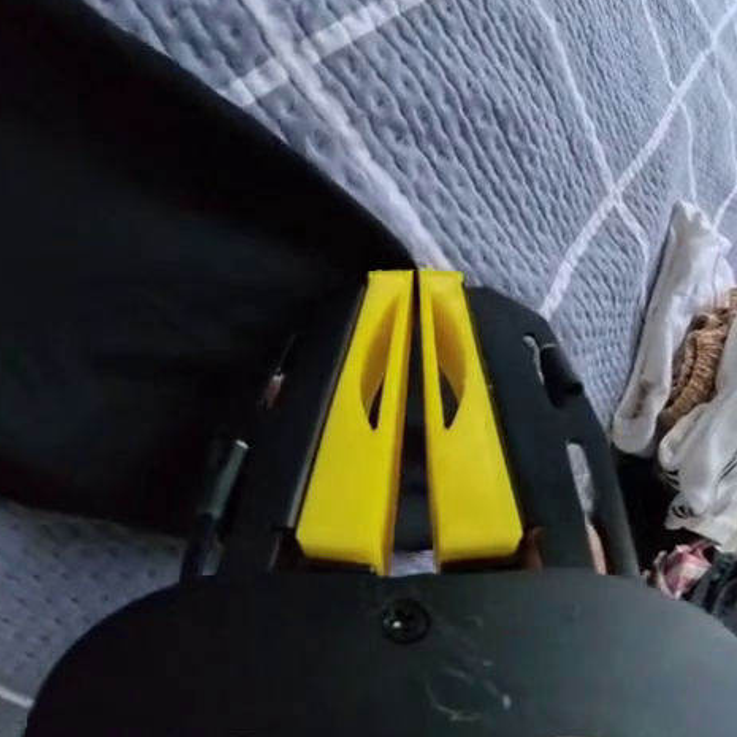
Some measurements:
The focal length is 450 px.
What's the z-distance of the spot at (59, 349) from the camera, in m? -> about 0.137 m
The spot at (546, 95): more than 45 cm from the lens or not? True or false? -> false
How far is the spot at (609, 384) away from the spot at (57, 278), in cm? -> about 37.1 cm
